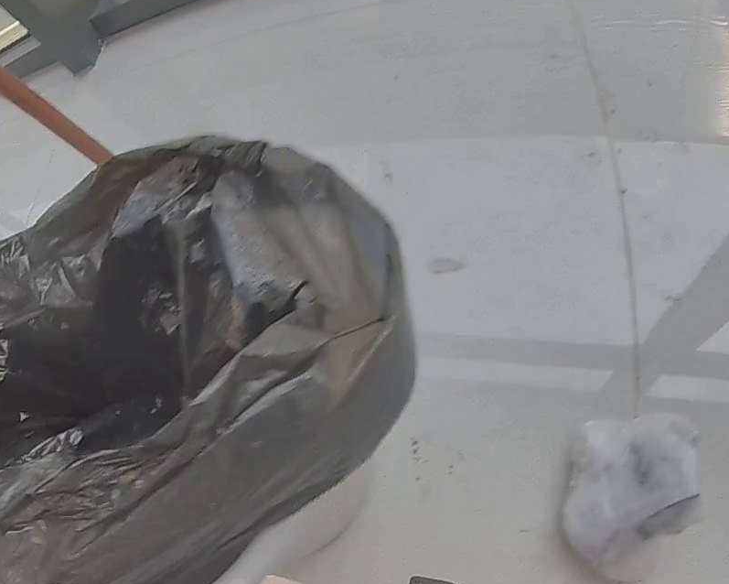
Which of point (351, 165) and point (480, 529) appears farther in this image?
point (351, 165)

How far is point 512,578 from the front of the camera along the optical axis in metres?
0.324

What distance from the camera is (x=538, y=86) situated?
0.482 m

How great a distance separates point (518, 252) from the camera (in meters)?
0.422

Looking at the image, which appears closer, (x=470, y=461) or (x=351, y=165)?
(x=470, y=461)

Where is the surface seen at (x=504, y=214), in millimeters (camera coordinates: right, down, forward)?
(125, -68, 438)

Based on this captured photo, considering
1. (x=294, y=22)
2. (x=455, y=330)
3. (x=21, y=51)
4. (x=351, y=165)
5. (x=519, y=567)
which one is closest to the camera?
(x=519, y=567)

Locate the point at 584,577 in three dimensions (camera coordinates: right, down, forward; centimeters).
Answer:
(17.5, 19.4, 31.5)

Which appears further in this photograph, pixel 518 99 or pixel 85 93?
pixel 85 93

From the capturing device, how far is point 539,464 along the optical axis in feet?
1.162

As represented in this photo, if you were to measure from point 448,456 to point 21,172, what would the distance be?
813mm

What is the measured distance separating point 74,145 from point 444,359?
45.2 cm

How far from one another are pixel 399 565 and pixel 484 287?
232 mm

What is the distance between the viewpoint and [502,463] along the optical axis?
361 millimetres

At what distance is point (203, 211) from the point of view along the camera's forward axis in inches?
7.73

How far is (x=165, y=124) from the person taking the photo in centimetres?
61.1

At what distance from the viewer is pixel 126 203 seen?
211 millimetres

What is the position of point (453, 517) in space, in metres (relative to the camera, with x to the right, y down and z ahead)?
(0.076, 0.167, 0.351)

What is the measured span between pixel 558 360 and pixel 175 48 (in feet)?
2.265

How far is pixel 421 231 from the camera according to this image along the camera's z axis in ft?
1.475

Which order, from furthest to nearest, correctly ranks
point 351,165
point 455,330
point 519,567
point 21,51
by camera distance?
point 21,51, point 351,165, point 455,330, point 519,567

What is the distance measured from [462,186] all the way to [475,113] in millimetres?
87

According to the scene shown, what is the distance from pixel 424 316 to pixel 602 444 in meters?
0.171
